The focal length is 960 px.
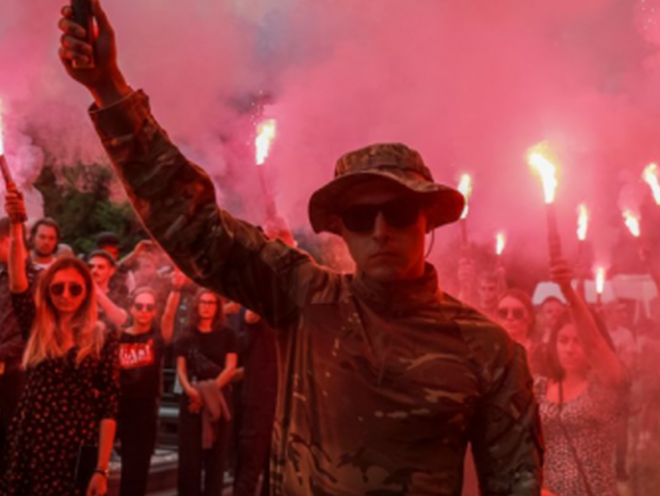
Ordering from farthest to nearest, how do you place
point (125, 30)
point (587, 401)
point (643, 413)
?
point (643, 413) > point (125, 30) > point (587, 401)

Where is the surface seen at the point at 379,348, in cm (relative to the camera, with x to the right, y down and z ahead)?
(13, 26, 249)

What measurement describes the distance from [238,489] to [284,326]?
5469mm

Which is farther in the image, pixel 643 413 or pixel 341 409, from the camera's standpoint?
pixel 643 413

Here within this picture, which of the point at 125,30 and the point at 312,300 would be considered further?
the point at 125,30

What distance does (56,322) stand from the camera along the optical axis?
5167 millimetres

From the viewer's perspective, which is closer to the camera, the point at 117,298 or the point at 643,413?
the point at 117,298

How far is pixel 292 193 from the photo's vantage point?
12659 mm

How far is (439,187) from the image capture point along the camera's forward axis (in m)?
2.58

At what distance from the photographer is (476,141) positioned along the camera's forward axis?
1200 cm

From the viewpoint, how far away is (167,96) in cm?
1058

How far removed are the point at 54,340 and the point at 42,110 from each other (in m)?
6.22

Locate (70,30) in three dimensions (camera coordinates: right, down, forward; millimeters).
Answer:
(-629, -525, 2310)

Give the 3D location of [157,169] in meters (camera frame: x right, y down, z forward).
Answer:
(-0.44, -0.20, 2.46)

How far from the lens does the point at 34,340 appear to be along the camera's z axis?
16.9ft

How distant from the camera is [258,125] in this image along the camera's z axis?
5.21 meters

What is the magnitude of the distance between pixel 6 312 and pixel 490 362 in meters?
5.34

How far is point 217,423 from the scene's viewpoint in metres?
8.45

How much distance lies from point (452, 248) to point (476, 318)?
1495 cm

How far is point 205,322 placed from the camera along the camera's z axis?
8.58 metres

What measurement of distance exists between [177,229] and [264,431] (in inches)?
231

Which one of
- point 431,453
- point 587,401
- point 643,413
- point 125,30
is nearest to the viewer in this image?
point 431,453

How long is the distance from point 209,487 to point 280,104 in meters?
4.80
